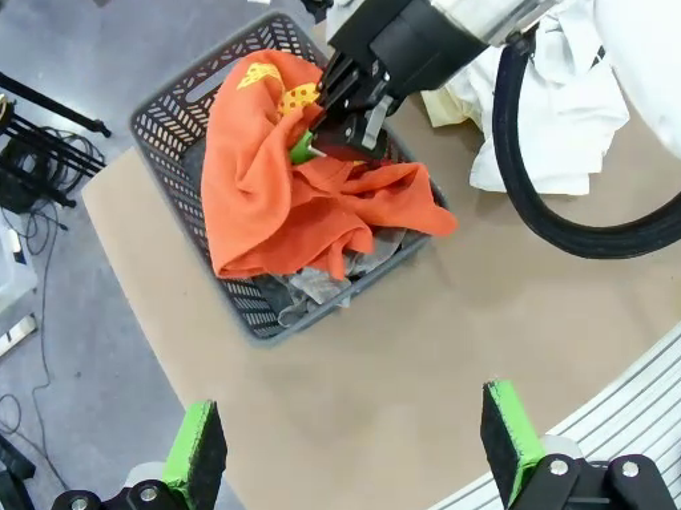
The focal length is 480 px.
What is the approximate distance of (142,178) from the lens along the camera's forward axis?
0.607m

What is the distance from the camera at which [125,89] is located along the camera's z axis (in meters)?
1.649

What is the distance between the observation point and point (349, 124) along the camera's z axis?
29.9cm

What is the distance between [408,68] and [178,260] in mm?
418

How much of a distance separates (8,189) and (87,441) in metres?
1.041

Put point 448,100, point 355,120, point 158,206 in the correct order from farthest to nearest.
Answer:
point 158,206 > point 448,100 > point 355,120

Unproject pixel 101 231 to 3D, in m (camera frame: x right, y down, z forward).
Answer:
(-0.326, -0.032, 0.603)

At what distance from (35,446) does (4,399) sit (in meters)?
0.237

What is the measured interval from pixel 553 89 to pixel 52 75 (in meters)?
2.035

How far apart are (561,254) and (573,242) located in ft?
1.027

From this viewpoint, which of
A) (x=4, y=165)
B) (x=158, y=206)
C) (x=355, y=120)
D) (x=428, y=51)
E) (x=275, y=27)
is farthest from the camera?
(x=4, y=165)

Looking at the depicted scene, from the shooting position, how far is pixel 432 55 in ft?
0.820

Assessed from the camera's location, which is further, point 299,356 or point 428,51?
point 299,356

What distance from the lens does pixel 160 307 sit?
57.5cm

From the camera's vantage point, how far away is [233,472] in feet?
1.747

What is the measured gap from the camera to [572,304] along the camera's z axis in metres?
0.516

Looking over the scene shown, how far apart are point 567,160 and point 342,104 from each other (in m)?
0.307

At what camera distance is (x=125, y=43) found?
5.553 feet

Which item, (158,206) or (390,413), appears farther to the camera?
(158,206)

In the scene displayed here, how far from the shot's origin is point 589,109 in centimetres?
45.7

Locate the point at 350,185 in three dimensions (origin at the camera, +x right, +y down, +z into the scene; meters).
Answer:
(0.009, -0.060, 0.412)

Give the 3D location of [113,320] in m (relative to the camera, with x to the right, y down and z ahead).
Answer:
(-0.768, 0.224, 1.500)

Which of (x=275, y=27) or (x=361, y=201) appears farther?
(x=275, y=27)
